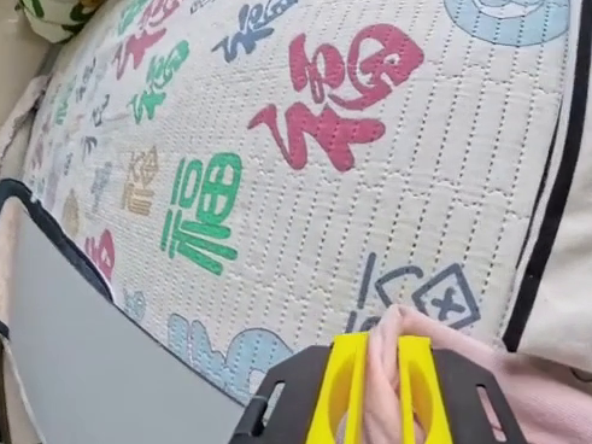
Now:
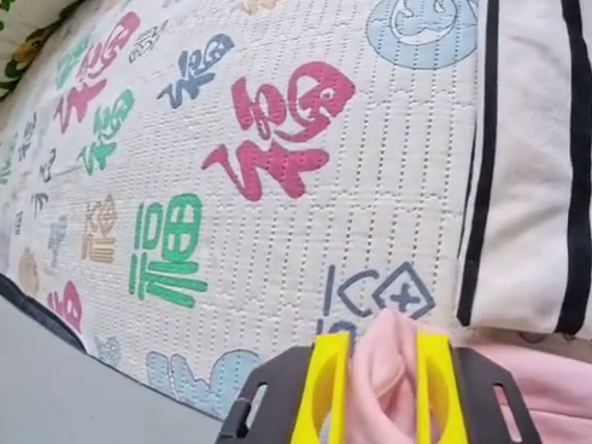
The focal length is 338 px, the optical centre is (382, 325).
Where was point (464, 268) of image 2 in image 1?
[522, 282]
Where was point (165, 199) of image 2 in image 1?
[207, 157]
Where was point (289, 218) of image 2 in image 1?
[332, 194]
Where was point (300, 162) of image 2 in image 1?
[353, 132]
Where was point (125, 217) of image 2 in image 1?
[166, 171]
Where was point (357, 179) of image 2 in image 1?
[413, 159]
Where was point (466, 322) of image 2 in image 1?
[512, 346]
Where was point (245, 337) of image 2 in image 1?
[269, 316]
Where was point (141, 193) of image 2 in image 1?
[184, 148]
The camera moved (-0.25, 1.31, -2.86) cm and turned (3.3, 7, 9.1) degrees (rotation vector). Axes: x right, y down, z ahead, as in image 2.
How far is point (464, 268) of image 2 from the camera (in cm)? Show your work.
Same point in image 1: (522, 282)
Lens distortion: too large to triangulate
Estimated depth ≈ 19.5 cm
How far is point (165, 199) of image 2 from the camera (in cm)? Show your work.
Same point in image 1: (207, 157)
Lens distortion: too large to triangulate
Estimated depth ≈ 28.7 cm
